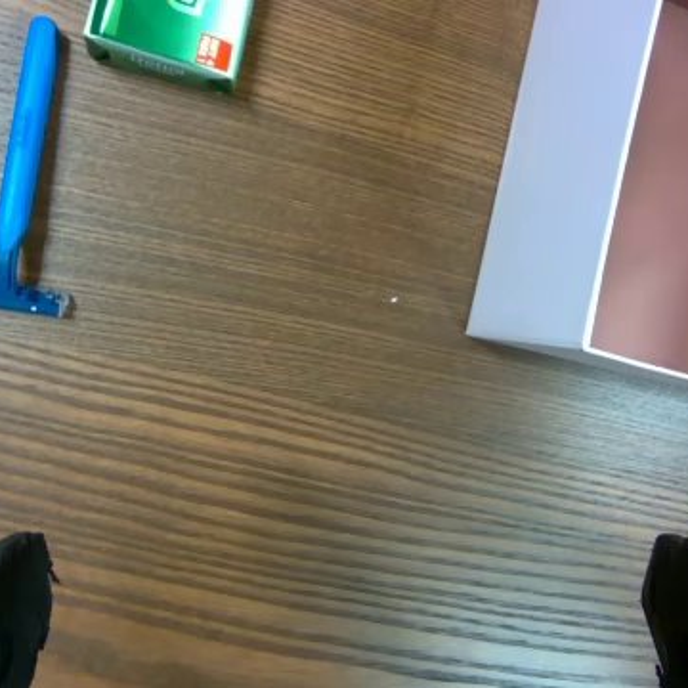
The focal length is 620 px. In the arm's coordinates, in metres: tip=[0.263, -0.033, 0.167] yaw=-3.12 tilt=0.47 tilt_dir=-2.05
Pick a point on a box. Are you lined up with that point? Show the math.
Box: at (178, 39)
Spot straight below the gripper: (249, 401)
Error right in the image ~ -0.029 m
Error up in the image ~ 0.142 m
Image right, in the arm's axes = (cos(yaw), sin(yaw)) = (cos(-3.12), sin(-3.12)) = (-1.000, -0.022)
Image up, in the arm's axes = (-sin(yaw), cos(yaw)) = (0.022, -1.000)
Move = error right * image right + error up * image up = -0.029 * (-1.000, -0.022) + 0.142 * (0.022, -1.000) = (0.032, -0.141) m
Goal = tip + move = (0.263, -0.033) + (0.032, -0.141) = (0.295, -0.174) m
Distance to move = sqrt(0.032**2 + (-0.141)**2) = 0.145 m
Lined up (within 0.02 m)? 0.145 >= 0.02, so no
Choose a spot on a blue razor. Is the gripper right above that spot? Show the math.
Blue razor: at (2, 295)
Spot straight below the gripper: (249, 401)
Error right in the image ~ -0.095 m
Error up in the image ~ 0.045 m
Image right, in the arm's axes = (cos(yaw), sin(yaw)) = (cos(-3.12), sin(-3.12)) = (-1.000, -0.022)
Image up, in the arm's axes = (-sin(yaw), cos(yaw)) = (0.022, -1.000)
Move = error right * image right + error up * image up = -0.095 * (-1.000, -0.022) + 0.045 * (0.022, -1.000) = (0.096, -0.043) m
Goal = tip + move = (0.263, -0.033) + (0.096, -0.043) = (0.359, -0.076) m
Distance to move = sqrt(0.096**2 + (-0.043)**2) = 0.105 m
Lined up (within 0.02 m)? 0.105 >= 0.02, so no
